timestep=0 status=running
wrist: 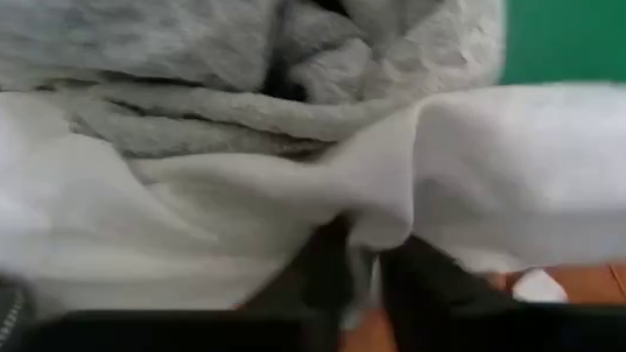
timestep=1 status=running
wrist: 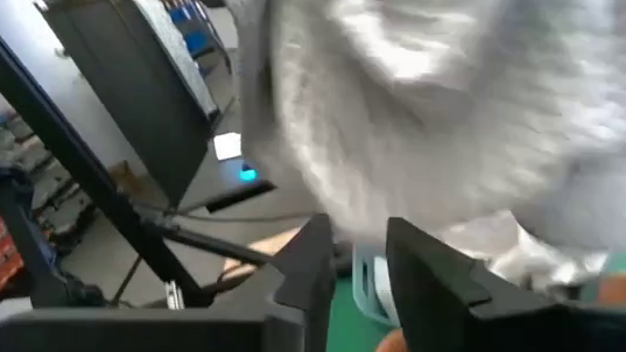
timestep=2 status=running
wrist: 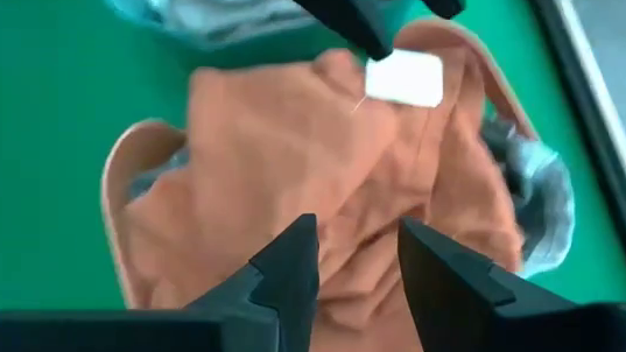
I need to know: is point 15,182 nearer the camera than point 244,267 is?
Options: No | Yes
No
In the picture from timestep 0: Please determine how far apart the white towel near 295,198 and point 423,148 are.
3.1 centimeters
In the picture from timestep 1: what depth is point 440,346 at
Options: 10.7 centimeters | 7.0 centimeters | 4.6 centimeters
7.0 centimeters
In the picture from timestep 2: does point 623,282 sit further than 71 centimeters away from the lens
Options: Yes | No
No
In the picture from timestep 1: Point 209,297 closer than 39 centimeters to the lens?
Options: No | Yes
No
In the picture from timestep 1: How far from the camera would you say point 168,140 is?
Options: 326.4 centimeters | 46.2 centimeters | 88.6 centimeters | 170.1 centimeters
326.4 centimeters
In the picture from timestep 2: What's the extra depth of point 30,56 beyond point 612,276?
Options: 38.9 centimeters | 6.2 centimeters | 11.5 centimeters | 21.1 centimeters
6.2 centimeters
